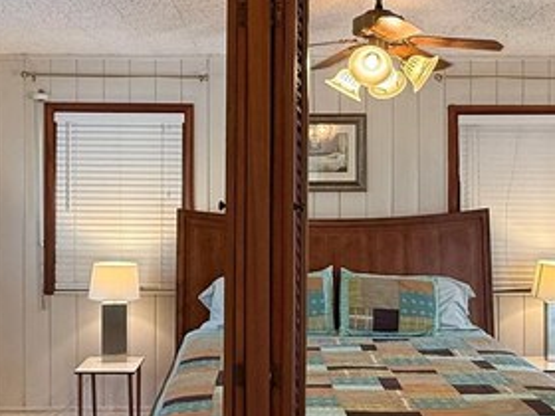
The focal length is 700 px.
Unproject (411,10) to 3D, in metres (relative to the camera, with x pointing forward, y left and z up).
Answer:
(3.35, -0.64, 0.95)

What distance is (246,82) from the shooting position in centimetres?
120

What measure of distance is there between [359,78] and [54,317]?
2.81 metres

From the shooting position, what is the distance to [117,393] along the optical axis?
4.43m

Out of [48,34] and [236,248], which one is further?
[48,34]

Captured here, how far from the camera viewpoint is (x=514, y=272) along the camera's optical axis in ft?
14.9

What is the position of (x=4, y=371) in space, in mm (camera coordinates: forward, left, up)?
(4458, 1718, -1027)

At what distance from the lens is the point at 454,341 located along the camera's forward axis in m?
3.72

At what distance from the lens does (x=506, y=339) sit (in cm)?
454

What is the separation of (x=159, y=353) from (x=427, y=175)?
2050mm

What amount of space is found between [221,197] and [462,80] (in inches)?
67.7

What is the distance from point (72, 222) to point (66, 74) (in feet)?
3.08

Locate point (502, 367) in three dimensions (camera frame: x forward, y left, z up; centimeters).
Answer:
(317, -100, -71)

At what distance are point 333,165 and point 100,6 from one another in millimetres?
1856

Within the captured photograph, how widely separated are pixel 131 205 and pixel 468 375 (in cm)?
237

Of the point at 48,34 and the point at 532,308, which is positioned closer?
the point at 48,34

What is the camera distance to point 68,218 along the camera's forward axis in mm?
4458

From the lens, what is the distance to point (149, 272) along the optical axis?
176 inches

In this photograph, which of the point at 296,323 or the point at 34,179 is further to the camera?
the point at 34,179

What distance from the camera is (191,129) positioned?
4.44 metres

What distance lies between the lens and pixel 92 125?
4436mm

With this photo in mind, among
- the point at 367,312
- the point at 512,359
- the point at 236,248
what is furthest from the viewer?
the point at 367,312

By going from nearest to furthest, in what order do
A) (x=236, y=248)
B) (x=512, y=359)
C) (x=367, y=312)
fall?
(x=236, y=248) < (x=512, y=359) < (x=367, y=312)
